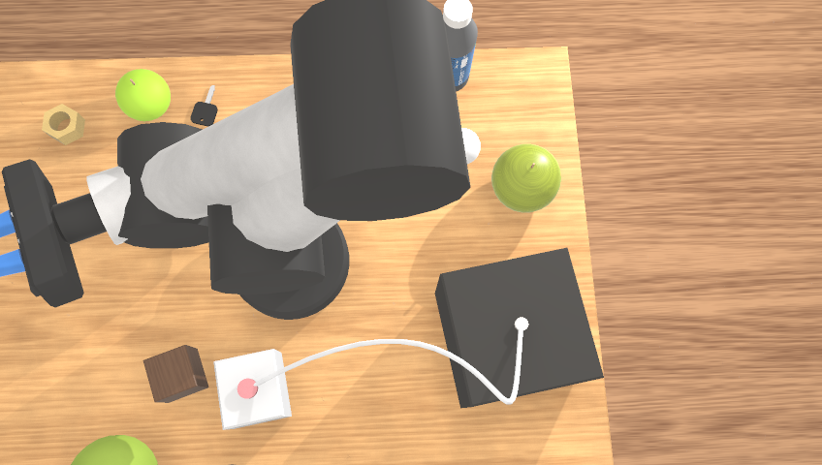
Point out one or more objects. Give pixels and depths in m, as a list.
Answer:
- block (175, 374): 0.681 m
- nut (57, 117): 0.790 m

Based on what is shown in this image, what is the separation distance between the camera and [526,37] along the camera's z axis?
1.584 metres

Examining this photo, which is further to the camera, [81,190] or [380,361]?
[81,190]

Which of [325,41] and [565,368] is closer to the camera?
[325,41]

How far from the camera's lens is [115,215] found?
0.668 metres

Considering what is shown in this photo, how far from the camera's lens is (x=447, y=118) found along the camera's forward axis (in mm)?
380

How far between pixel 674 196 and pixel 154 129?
1.167 metres

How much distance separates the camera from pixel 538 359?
24.48 inches

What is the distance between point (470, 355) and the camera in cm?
62.2

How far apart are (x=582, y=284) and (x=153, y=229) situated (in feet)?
1.526

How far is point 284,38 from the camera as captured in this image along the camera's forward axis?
1575mm

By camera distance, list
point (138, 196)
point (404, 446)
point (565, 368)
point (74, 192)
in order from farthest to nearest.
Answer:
point (74, 192) → point (404, 446) → point (138, 196) → point (565, 368)

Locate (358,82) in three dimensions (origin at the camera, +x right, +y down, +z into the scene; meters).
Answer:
(-0.029, -0.082, 0.364)

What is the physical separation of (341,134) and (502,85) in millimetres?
499

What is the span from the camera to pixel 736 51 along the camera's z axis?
1.581 metres

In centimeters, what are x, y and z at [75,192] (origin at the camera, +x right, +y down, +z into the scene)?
(-39.1, -4.7, 77.7)

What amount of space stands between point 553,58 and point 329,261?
379 millimetres

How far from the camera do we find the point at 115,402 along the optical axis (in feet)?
2.351
